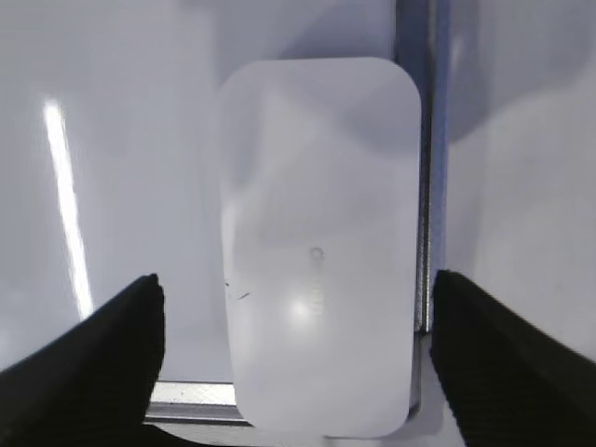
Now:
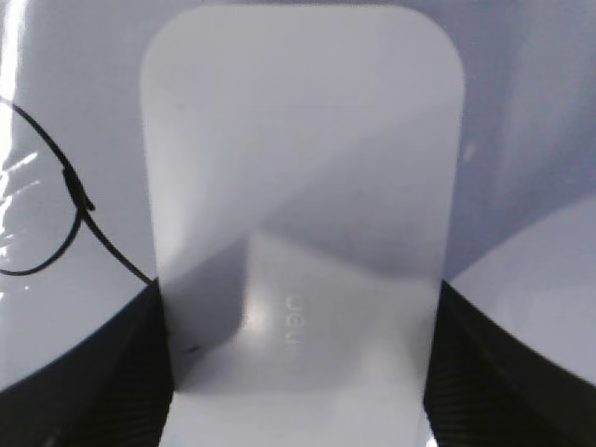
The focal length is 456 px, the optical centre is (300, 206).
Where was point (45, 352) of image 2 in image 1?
out of view
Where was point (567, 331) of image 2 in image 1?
out of view
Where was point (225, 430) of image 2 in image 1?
out of view
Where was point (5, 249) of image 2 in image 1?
out of view
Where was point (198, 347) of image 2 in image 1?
moved
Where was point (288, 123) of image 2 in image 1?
out of view
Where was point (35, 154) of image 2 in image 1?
out of view
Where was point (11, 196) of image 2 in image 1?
out of view
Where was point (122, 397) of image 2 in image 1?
on the gripper
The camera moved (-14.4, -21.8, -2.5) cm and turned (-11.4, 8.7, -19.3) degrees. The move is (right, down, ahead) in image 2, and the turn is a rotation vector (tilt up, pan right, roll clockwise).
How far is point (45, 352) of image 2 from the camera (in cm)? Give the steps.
Same point in image 1: out of view, so can't triangulate
Estimated depth ≈ 15.7 cm
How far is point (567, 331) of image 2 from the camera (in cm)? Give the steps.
Same point in image 1: out of view, so can't triangulate
Estimated depth ≈ 13.5 cm
